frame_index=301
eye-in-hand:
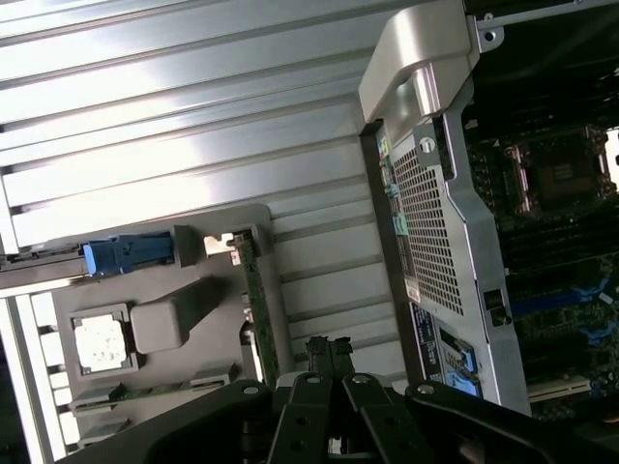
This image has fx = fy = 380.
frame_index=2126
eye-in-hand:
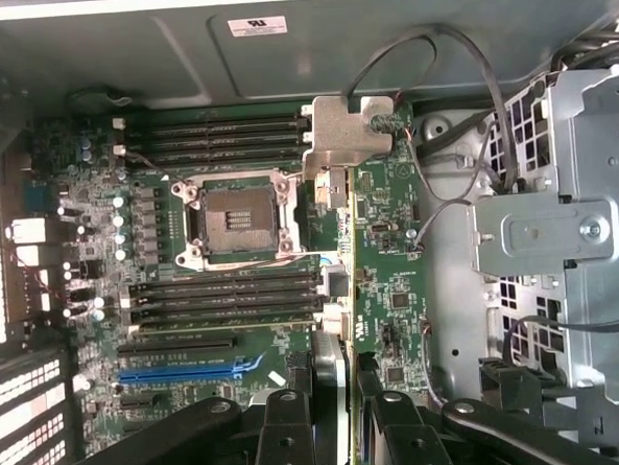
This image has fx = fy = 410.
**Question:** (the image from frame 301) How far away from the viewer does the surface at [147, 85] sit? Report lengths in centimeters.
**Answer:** 36.6 centimetres.

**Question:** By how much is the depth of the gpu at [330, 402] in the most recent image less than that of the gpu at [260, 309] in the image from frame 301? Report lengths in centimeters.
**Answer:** 17.8 centimetres.

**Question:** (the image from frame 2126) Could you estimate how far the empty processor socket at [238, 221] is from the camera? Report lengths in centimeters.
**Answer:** 32.2 centimetres.

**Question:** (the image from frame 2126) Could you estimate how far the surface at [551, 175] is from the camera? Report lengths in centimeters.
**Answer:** 25.3 centimetres.

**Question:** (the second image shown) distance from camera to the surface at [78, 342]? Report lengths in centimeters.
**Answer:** 32.1 centimetres.

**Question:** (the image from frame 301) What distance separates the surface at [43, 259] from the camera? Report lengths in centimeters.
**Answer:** 21.3 centimetres.

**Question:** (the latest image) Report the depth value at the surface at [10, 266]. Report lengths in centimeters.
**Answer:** 29.3 centimetres.

